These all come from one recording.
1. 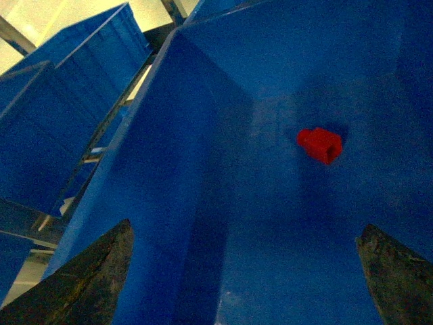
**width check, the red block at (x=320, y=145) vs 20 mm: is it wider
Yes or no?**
Yes

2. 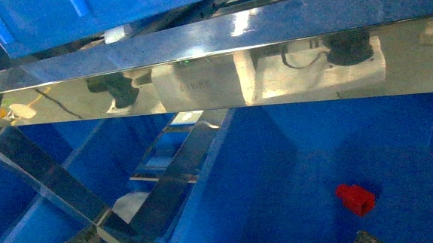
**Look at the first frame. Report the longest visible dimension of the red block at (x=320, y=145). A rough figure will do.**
66 mm

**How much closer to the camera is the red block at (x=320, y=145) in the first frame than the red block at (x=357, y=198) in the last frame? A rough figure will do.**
126 mm

